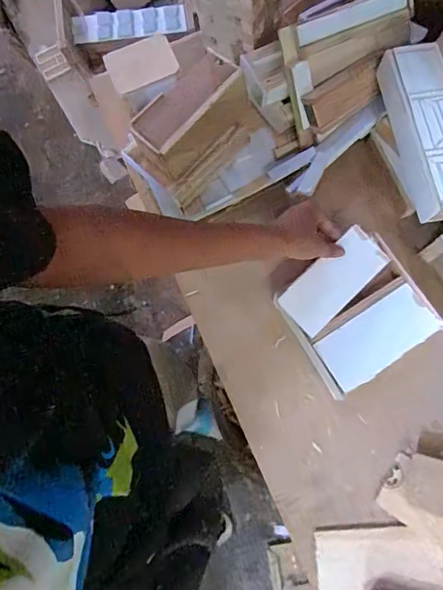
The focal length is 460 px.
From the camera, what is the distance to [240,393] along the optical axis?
678 millimetres

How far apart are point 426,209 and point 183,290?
0.351 m

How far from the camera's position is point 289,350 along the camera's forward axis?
66.9 centimetres

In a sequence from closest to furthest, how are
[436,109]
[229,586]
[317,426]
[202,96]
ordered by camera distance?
[436,109], [202,96], [317,426], [229,586]

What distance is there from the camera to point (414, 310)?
0.612m

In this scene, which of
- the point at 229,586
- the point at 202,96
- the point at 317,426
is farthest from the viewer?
the point at 229,586

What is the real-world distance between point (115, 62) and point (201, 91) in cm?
16.4

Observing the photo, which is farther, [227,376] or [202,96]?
[227,376]

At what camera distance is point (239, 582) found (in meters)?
1.373

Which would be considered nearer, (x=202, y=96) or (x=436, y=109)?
(x=436, y=109)

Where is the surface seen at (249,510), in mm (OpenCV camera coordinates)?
(80, 594, 1398)

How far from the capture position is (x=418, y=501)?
23.66 inches

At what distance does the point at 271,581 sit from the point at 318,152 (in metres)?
1.213

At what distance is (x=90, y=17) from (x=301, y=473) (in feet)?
3.511

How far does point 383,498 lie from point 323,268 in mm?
299

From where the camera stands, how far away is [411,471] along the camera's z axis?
61.3cm

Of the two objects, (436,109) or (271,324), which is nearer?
(436,109)

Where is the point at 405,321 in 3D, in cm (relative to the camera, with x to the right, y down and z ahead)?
(24.4, 3.2, 61.3)

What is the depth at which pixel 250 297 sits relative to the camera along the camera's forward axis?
67.7 centimetres

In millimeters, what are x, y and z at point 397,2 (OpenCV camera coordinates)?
(240, -396, 562)

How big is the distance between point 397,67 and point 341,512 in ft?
1.883

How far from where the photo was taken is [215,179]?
2.172ft

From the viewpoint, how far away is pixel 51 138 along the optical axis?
1706 mm
